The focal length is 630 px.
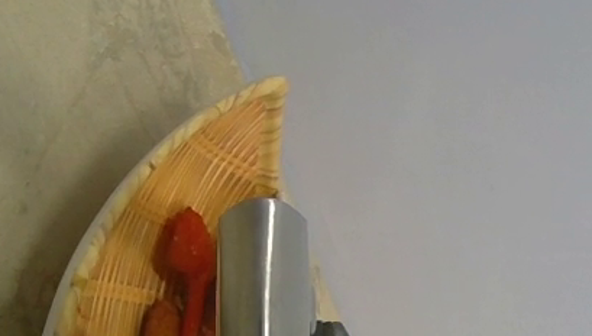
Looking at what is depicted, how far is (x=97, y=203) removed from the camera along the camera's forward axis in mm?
289

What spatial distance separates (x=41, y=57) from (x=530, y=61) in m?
0.288

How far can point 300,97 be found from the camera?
453 mm

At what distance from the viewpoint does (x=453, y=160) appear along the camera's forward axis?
460mm

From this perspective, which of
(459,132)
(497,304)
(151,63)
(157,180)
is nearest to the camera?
(157,180)

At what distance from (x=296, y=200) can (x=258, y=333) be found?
40.6cm

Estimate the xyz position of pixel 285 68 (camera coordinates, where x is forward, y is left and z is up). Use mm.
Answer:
(440, 7, 67)

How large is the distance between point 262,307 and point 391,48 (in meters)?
0.326

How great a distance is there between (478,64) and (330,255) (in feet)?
0.731

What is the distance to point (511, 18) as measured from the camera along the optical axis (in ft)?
1.262

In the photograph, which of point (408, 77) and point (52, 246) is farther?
point (408, 77)

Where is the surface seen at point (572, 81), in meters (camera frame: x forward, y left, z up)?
(0.401, -0.178, 0.055)

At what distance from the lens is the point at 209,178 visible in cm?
33.0

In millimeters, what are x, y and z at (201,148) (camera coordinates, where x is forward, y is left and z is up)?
(309, 46, 9)

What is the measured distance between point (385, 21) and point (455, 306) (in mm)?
289

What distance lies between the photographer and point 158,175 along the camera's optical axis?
0.939 feet

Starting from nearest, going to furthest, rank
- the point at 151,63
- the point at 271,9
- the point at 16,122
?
the point at 16,122
the point at 151,63
the point at 271,9

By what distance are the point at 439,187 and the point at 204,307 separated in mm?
234

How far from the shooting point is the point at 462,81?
418mm

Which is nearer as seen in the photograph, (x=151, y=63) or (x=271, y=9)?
(x=151, y=63)

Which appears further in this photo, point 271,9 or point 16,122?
point 271,9

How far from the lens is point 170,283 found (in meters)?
0.322

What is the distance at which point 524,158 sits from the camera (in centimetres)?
44.6
